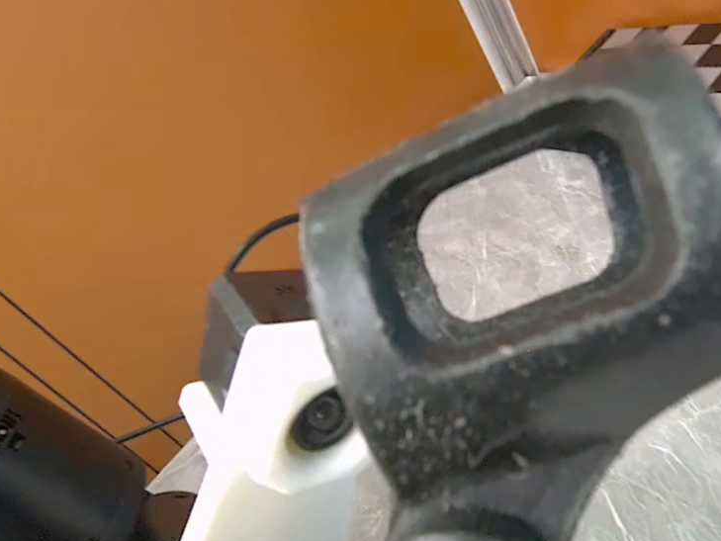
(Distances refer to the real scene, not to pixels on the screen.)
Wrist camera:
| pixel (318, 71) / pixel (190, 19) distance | 14cm |
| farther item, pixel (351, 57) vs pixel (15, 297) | Pixel (351, 57) |
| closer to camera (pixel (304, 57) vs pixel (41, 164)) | Pixel (41, 164) |
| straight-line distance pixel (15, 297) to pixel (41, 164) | 12cm |
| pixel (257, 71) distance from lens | 74cm |
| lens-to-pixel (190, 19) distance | 70cm |
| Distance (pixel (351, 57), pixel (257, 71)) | 12cm |
